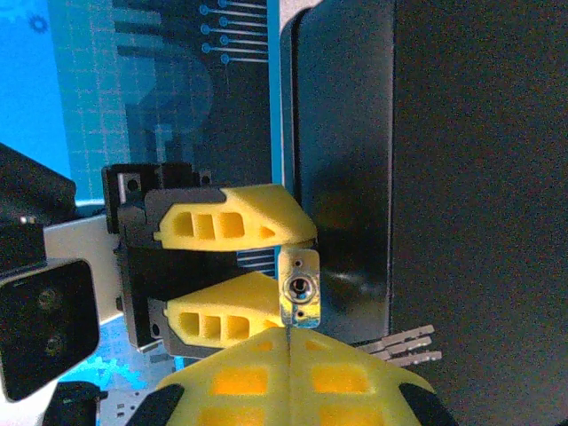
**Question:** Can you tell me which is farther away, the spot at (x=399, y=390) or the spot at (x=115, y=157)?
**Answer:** the spot at (x=115, y=157)

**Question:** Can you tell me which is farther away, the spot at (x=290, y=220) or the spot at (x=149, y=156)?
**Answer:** the spot at (x=149, y=156)

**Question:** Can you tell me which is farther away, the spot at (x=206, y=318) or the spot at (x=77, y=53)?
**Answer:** the spot at (x=77, y=53)

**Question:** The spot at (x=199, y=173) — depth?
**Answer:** 20.4 cm

